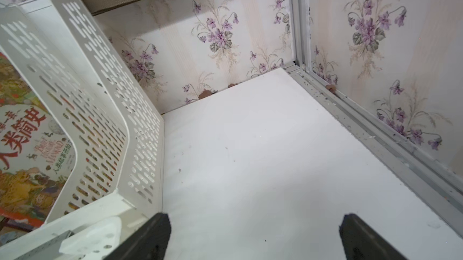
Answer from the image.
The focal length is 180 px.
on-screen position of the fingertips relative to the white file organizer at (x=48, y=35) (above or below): below
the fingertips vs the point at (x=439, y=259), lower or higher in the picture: higher
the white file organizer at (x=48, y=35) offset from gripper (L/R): left by 0.34 metres
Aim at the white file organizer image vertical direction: up
